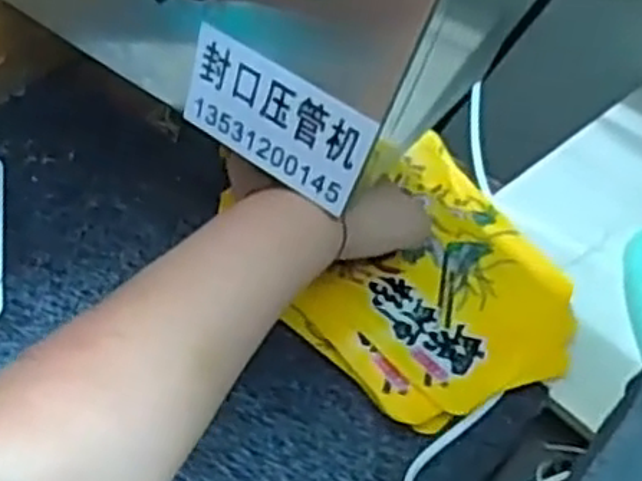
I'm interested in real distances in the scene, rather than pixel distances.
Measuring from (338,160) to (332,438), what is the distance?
15.4 cm

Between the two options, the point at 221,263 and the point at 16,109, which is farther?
the point at 16,109

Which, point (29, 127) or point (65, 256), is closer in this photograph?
point (65, 256)

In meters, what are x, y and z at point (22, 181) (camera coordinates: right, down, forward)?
(-0.194, -0.041, 0.533)

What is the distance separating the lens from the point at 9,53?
52.6 cm

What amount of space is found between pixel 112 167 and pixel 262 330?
0.200 meters

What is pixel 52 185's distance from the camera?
538mm

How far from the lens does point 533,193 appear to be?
0.634m

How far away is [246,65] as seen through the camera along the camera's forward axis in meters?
0.421

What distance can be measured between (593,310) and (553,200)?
0.087 metres

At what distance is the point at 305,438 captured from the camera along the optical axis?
470 mm

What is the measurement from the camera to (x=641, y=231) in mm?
619

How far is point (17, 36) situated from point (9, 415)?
30.1 centimetres

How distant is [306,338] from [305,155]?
0.123 meters

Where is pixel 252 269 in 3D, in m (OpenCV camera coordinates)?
(-0.033, 0.013, 0.398)

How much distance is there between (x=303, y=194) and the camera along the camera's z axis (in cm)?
44.2

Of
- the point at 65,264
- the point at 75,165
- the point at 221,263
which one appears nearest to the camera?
the point at 221,263

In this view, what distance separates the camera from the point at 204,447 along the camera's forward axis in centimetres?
44.9

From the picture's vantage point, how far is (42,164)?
547 millimetres

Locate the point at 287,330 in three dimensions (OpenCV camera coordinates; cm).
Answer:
(-2.2, 5.4, 51.5)

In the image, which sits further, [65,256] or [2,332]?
[65,256]

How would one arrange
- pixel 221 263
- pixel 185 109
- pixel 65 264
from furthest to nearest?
pixel 65 264 → pixel 185 109 → pixel 221 263
